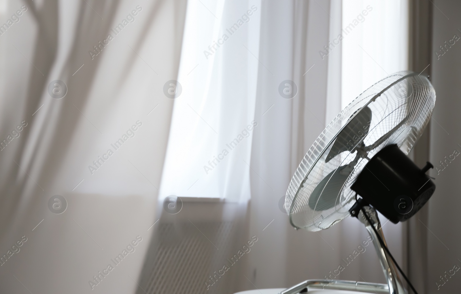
How far into the scene is the point at (409, 112), counting from the camera in inches? Just the number.
32.9
Tell me the distance from the viewpoint to the wire mesh guard near (356, 147). [inches] Just the number.
30.8
Camera distance of the fan blade near (351, 133) in inches? Just the number.
28.9
Looking at this photo, what's the depth of the point at (340, 145) in inches? Just the number.
29.1
the depth at the black motor housing near (394, 184) in inches? Just the number.
30.6
Estimate the distance that separates the wire mesh guard near (356, 147) and the point at (340, 145). [inches] Just the number.
2.5
